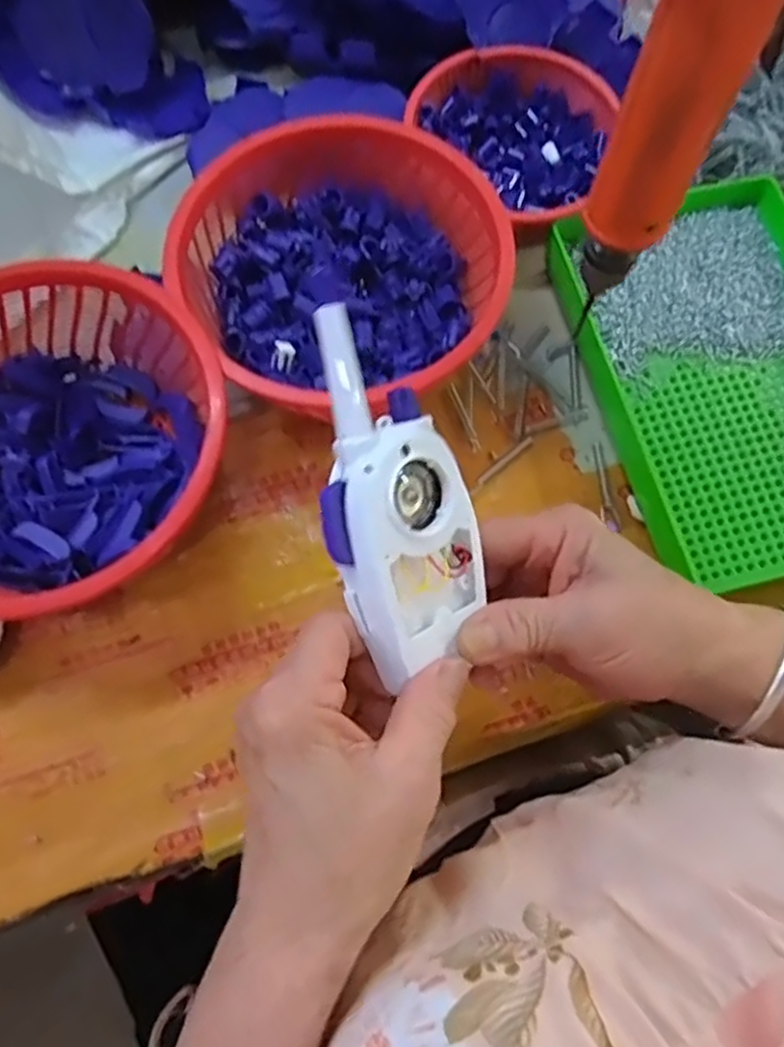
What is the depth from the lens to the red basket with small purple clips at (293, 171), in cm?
40.0
